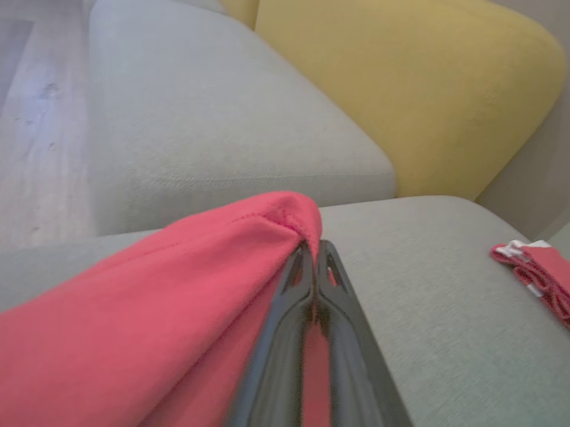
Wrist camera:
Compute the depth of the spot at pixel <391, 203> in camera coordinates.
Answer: roughly 18.2in
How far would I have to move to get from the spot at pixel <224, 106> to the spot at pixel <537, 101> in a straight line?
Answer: roughly 25.3in
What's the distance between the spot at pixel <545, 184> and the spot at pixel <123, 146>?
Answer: roughly 35.9in
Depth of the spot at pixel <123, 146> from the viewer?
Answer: roughly 16.9in
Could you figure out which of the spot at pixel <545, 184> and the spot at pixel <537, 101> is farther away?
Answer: the spot at pixel <545, 184>
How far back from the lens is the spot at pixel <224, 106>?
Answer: roughly 21.4in
